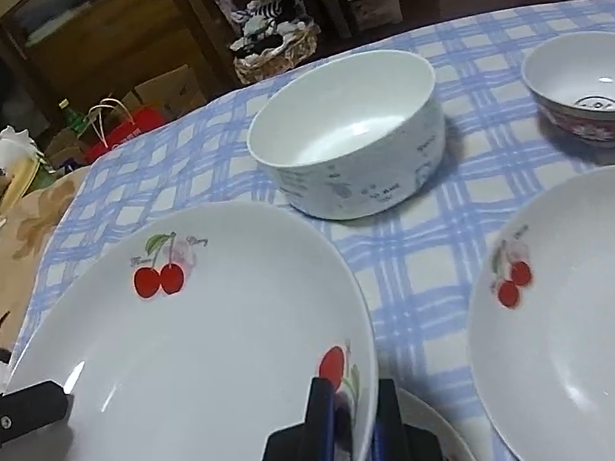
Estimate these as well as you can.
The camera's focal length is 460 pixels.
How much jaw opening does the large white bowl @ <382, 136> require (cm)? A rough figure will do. 12 cm
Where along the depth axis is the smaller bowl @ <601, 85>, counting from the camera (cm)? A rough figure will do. 30 cm
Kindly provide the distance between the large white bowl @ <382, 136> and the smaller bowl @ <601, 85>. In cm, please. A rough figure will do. 19 cm
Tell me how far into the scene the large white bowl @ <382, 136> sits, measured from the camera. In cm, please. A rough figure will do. 27 cm
